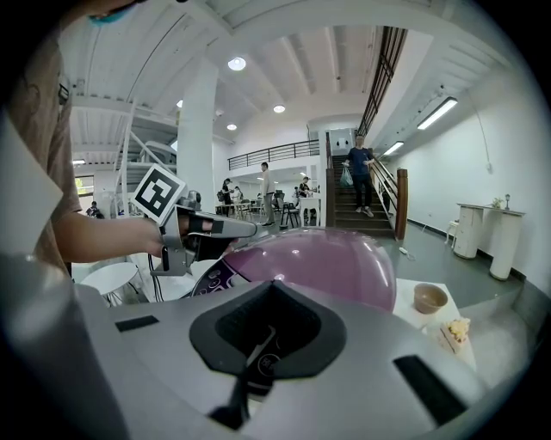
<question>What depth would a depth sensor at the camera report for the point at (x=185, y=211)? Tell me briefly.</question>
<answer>16 centimetres or so.</answer>
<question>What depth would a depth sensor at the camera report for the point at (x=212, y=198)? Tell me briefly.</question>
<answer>113 centimetres or so.</answer>
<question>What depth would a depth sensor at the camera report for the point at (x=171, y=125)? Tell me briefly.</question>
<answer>94 centimetres or so.</answer>
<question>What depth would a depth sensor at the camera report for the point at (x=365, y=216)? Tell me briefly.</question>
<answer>257 centimetres or so.</answer>
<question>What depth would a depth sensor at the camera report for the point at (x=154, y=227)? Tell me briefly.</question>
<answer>15 centimetres or so.</answer>
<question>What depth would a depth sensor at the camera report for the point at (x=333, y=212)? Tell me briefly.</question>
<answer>239 centimetres or so.</answer>
